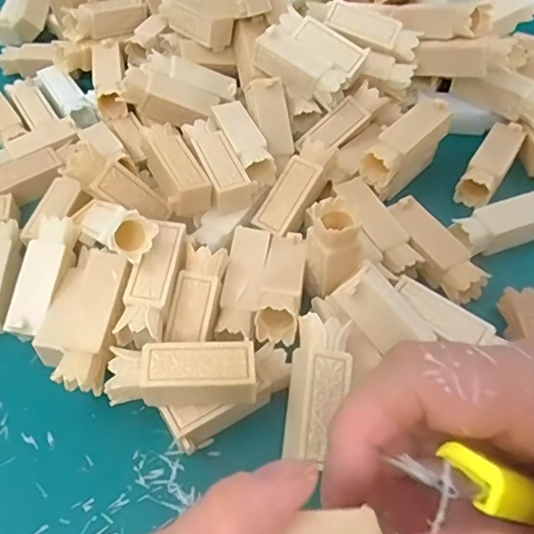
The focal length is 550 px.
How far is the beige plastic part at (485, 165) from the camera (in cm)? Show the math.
Edge pixels: (514, 123), (465, 206)
Actual size ≈ 5.8 cm
Size in pixels = sqrt((514 - 465)^2 + (206 - 123)^2) = 96 px
Depth = focal length * actual size / size in pixels = 550 * 5.8 / 96 = 33.2 cm
